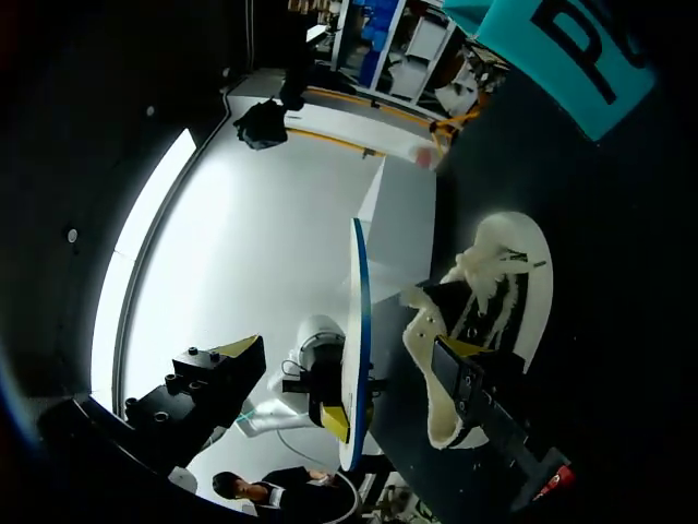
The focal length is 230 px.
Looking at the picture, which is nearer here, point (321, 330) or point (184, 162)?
point (321, 330)

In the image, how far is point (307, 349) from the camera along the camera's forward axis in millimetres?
336

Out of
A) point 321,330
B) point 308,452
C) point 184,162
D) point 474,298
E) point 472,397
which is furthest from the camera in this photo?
point 184,162

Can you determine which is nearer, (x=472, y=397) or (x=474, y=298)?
(x=472, y=397)

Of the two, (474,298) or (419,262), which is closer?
(474,298)

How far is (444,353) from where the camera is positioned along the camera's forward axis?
94mm

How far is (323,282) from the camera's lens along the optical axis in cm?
166.6

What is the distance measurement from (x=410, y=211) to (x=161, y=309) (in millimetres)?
1936

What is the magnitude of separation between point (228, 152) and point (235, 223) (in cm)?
83.9

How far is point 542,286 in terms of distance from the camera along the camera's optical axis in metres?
0.148

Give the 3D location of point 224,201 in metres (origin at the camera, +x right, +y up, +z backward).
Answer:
(-1.079, 0.496, -1.715)

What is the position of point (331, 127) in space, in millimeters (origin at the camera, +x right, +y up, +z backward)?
(-195, 1319, -2026)

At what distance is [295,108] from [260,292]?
1604 mm

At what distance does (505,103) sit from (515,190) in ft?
0.609

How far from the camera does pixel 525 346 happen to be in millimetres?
147

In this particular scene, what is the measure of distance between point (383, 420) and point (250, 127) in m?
1.699

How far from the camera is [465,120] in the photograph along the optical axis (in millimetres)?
1606

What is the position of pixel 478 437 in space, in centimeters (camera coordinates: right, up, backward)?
(12.2, -17.0, -14.5)

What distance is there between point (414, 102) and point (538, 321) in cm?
239.9

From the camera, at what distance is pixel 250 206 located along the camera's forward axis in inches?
68.30

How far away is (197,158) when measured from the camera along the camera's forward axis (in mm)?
1786

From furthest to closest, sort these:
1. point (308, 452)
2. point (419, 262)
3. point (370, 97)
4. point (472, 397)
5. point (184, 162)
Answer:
point (370, 97), point (184, 162), point (308, 452), point (419, 262), point (472, 397)

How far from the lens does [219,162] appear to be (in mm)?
1824
